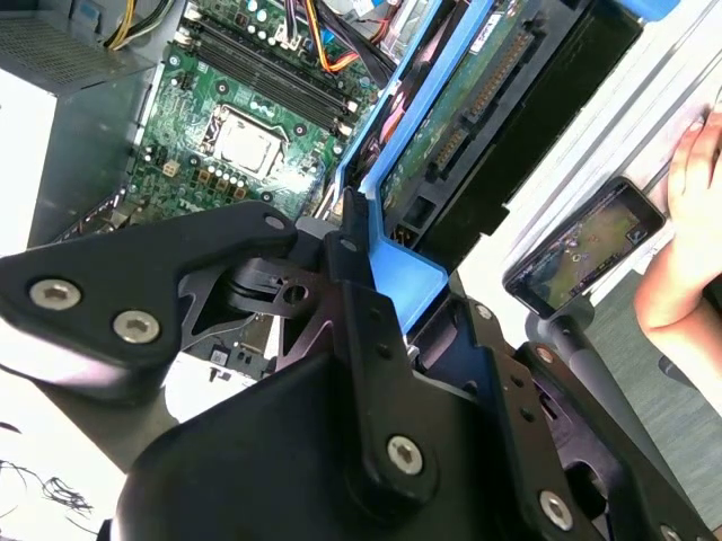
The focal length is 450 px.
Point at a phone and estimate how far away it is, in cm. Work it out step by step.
Location: (610, 225)
Opposite edges: (523, 304), (643, 197)
Size in pixels = sqrt((643 - 523)**2 + (304 - 197)**2) = 161 px
Actual size ~ 16.2 cm
Distance = focal length * actual size / size in pixels = 450 * 16.2 / 161 = 45.3 cm
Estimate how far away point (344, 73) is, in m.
0.378
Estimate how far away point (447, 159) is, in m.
0.121
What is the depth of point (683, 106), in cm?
40.9
